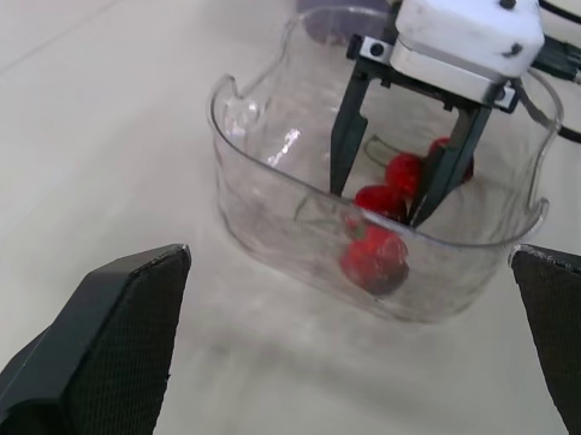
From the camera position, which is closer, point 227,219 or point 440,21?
point 440,21

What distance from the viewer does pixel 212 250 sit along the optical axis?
239mm

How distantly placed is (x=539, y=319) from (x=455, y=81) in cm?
10.2

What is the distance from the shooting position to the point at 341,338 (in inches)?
8.59

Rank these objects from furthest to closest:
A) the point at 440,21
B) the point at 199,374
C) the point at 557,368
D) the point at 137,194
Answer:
the point at 137,194
the point at 199,374
the point at 440,21
the point at 557,368

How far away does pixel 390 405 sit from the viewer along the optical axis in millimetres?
199

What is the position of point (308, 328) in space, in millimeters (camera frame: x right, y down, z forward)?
(9, 52, 219)

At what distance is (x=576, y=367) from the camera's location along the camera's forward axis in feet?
0.246

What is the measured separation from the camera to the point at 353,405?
7.78 inches

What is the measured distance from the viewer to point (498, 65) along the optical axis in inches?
5.97

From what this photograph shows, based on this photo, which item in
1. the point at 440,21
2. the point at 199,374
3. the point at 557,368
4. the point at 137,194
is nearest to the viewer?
the point at 557,368

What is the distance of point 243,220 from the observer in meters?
0.246

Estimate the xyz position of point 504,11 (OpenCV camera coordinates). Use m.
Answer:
(0.069, -0.067, 0.150)

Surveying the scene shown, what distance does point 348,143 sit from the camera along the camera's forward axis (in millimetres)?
241

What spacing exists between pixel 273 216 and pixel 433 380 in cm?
10.7

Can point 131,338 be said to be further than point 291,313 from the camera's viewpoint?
No

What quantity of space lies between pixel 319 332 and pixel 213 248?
0.068 meters

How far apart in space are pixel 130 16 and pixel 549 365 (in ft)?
1.317

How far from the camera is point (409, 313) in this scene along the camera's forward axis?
0.227m

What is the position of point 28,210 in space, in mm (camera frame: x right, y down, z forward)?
(-134, -3, 245)

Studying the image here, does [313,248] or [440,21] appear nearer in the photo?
[440,21]

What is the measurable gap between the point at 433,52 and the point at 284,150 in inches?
5.82

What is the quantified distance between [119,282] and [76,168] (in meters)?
0.219
